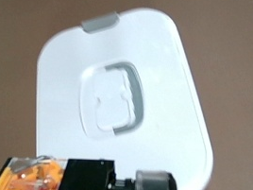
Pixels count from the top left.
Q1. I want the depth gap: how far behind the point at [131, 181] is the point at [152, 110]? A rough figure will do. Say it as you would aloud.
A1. Thirty-seven centimetres

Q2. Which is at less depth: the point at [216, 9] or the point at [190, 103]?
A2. The point at [190, 103]

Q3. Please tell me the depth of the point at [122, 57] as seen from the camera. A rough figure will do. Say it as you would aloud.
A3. Fifty-seven centimetres

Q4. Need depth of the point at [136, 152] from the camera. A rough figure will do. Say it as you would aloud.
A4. Forty-eight centimetres

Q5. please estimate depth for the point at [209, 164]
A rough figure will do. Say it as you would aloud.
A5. Forty-six centimetres

